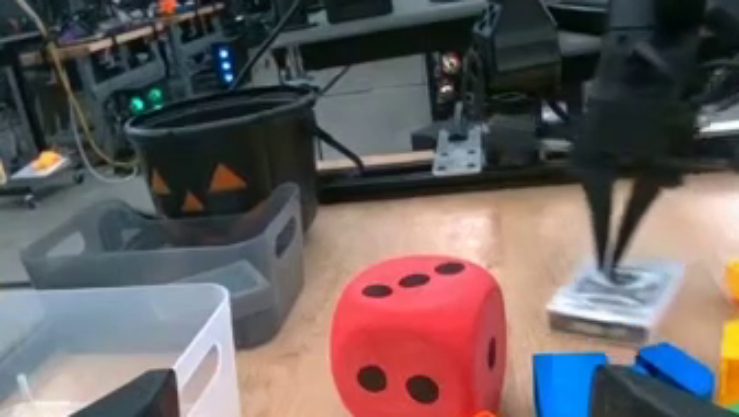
Between the surface at (430, 189) and the surface at (165, 29), the one more in the foreground is the surface at (430, 189).
In the real scene, the surface at (430, 189) and the surface at (360, 60) are separated by 47.8 cm, point to point.
Along the camera's viewing axis, the surface at (360, 60) is 117.7 cm out.
The camera depth at the surface at (161, 310) is 42.4 cm.
The surface at (461, 161) and the surface at (3, 343) sit about 49.8 cm from each other.
The distance from the surface at (165, 29) to the surface at (220, 110) is 434.5 cm.
